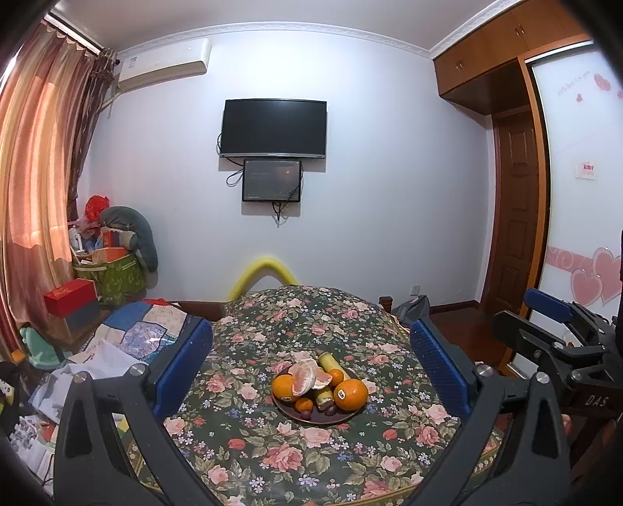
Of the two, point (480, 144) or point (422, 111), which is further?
point (480, 144)

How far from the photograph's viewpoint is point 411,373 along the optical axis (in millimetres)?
512

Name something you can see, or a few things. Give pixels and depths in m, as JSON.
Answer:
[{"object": "dark brown plate", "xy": [337, 419], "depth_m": 0.365}, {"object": "green bag", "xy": [113, 273], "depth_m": 1.154}, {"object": "floral cloth", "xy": [273, 448], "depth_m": 0.289}, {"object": "banana", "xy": [329, 362], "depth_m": 0.499}]

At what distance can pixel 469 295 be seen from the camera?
2.107 meters

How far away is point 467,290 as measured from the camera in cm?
209.0

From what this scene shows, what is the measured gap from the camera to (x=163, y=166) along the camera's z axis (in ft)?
4.787

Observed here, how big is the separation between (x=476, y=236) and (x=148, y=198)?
2902 mm

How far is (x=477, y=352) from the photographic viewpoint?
136.9 cm

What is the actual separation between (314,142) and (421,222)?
1075 millimetres

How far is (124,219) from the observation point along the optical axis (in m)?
1.319

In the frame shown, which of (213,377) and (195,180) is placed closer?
(213,377)

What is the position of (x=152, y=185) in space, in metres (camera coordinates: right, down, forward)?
(-1.200, -0.495, 1.471)

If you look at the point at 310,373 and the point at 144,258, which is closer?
the point at 310,373

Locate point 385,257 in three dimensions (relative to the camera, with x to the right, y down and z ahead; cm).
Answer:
(58.7, 5.4, 184.9)

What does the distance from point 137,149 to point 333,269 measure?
184.5 centimetres

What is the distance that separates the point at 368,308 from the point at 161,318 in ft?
3.053

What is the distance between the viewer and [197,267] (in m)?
1.647

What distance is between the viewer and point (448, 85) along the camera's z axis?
1.437 m
